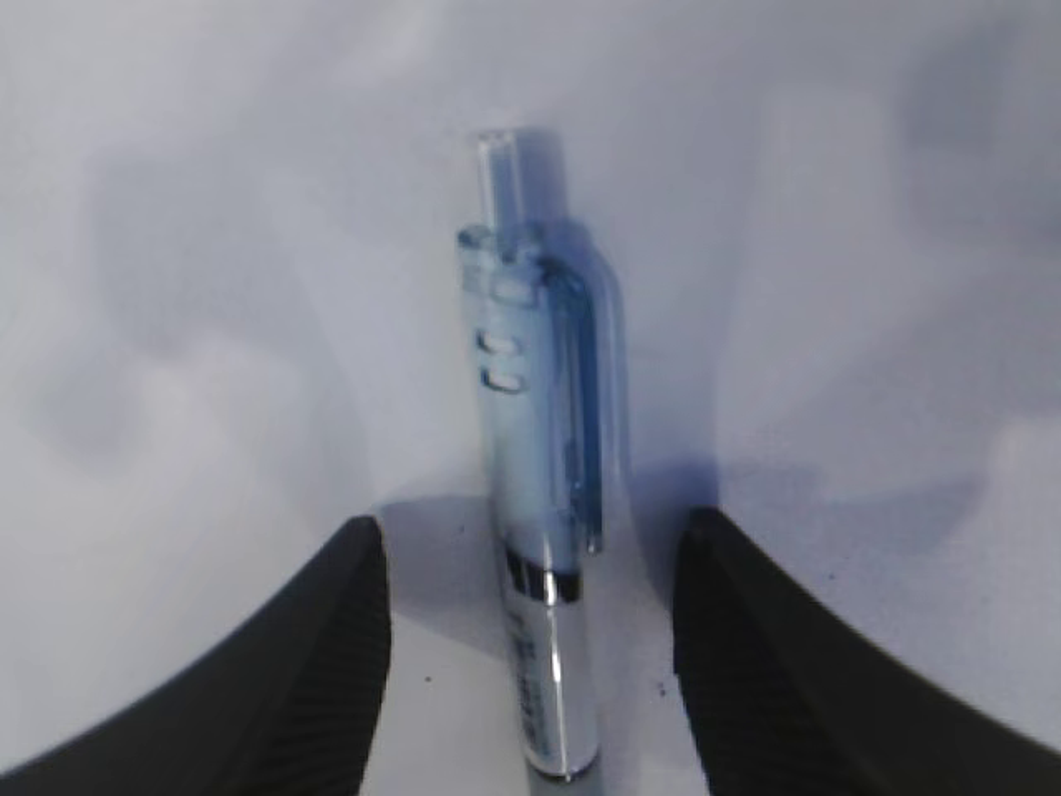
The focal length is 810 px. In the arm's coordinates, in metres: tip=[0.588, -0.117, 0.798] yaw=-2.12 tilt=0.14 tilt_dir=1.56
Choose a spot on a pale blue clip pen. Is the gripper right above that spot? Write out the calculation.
Pale blue clip pen: at (539, 499)
Where the gripper would land: (525, 537)
Error right in the image ≈ 0.002 m
Error up in the image ≈ 0.013 m
Image right, in the arm's axes = (cos(yaw), sin(yaw)) = (cos(-2.12), sin(-2.12)) = (-0.522, -0.853)
Image up, in the arm's axes = (-sin(yaw), cos(yaw)) = (0.853, -0.522)
Move = error right × image right + error up × image up = 0.002 × (-0.522, -0.853) + 0.013 × (0.853, -0.522) = (0.010, -0.008) m
Goal = tip + move = (0.588, -0.117) + (0.010, -0.008) = (0.598, -0.125) m
Distance to move = √(0.010² + (-0.008)²) = 0.013 m
Lined up (within 0.02 m)? 0.013 < 0.02, so yes
